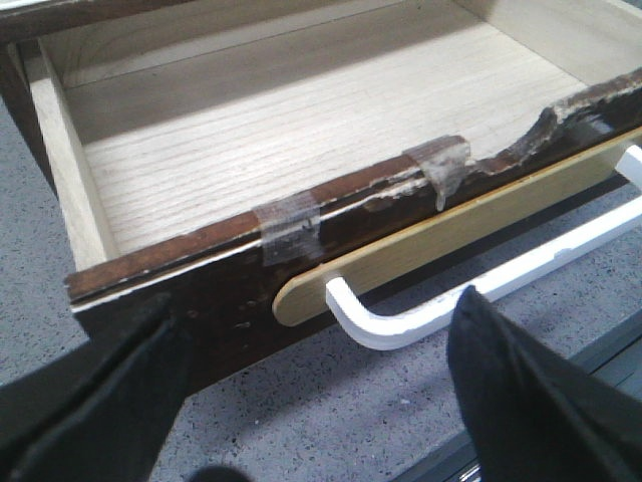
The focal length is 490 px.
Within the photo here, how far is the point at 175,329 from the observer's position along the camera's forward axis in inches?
4.15

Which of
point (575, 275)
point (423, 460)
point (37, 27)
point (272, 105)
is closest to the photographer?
point (37, 27)

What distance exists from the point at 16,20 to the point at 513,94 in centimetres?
26.9

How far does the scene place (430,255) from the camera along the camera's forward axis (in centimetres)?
19.9

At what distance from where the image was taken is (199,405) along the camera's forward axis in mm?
302

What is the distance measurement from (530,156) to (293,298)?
106 millimetres

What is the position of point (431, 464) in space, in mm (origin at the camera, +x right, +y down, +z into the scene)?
(63, 141, 285)

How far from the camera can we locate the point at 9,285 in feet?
1.215

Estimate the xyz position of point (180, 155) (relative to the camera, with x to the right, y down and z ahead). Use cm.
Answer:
(-8.1, -3.6, 28.1)

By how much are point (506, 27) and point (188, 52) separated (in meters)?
0.230

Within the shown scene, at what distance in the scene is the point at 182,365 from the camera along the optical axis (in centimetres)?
11.0

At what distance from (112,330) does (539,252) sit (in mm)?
151

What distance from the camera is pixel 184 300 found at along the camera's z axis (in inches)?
5.87

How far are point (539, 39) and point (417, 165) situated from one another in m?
0.233

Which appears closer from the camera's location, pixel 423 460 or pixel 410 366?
pixel 423 460

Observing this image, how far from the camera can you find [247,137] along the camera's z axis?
29.0cm

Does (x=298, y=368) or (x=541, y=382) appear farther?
(x=298, y=368)

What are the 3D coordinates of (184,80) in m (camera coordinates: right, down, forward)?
(-0.093, -0.093, 0.333)

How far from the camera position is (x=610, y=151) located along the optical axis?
213 mm

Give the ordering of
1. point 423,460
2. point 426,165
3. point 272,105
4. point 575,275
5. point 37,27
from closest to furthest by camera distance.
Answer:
point 426,165
point 37,27
point 423,460
point 272,105
point 575,275

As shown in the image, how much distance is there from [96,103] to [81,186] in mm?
154

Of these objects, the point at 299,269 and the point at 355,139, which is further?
the point at 355,139

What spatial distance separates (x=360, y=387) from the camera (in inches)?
12.09
